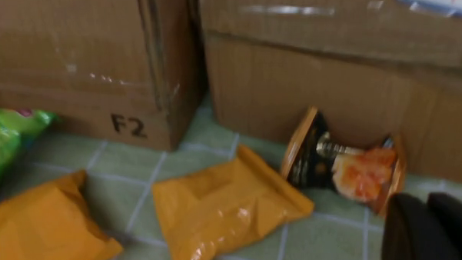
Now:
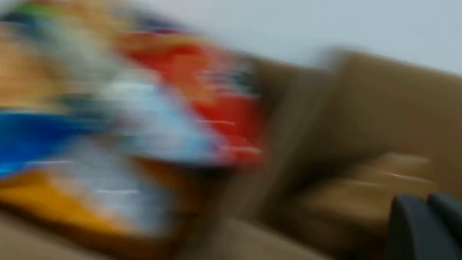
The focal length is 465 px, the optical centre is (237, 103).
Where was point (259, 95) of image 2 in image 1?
out of view
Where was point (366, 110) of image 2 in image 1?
out of view
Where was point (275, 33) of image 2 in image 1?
out of view
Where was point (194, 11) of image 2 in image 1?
out of view
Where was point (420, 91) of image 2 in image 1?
out of view
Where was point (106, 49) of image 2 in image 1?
out of view
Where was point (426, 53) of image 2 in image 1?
out of view
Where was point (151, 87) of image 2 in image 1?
out of view
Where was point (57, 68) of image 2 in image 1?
out of view
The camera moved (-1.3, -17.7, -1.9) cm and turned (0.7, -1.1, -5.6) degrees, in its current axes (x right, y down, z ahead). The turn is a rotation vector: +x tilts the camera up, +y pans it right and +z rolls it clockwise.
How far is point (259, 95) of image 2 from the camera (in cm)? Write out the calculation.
Same point in image 1: out of view, so can't triangulate
Depth by eye ≈ 40.1 cm
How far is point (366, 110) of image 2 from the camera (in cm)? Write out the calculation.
Same point in image 1: out of view, so can't triangulate
Depth by eye ≈ 36.7 cm
